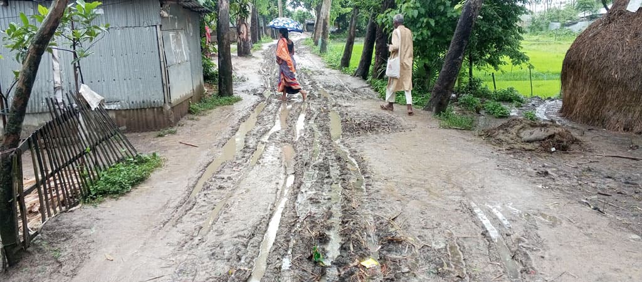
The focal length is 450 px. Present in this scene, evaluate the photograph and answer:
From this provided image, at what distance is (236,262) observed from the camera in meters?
3.74

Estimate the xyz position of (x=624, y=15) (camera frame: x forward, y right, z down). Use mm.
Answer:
(9297, 6257, -2595)

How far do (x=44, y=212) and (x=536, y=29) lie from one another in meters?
44.0

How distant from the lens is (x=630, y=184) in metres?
5.39

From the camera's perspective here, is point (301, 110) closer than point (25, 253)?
No

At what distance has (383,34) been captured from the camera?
1396cm

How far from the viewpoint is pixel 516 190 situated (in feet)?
17.0

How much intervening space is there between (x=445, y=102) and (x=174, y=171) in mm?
5637

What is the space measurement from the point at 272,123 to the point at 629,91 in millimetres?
6620

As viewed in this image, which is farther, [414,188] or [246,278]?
[414,188]

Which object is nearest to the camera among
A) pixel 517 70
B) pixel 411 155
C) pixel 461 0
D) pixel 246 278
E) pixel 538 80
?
pixel 246 278

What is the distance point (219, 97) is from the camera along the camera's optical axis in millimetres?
11484

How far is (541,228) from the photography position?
4230mm

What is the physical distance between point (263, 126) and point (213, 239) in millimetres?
4553

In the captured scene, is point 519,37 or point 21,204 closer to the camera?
point 21,204

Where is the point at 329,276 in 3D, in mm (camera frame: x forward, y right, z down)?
(3521, 66, 1061)

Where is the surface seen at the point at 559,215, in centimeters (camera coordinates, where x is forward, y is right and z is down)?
(452, 239, 74)

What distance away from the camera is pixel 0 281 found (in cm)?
356

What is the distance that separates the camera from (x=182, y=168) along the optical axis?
6.29 metres

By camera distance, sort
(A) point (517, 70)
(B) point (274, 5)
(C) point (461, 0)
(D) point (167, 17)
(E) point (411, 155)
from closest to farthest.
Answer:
1. (E) point (411, 155)
2. (D) point (167, 17)
3. (C) point (461, 0)
4. (A) point (517, 70)
5. (B) point (274, 5)

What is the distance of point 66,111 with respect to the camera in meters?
5.19

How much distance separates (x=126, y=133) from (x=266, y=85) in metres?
6.05

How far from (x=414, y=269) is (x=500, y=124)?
586 cm
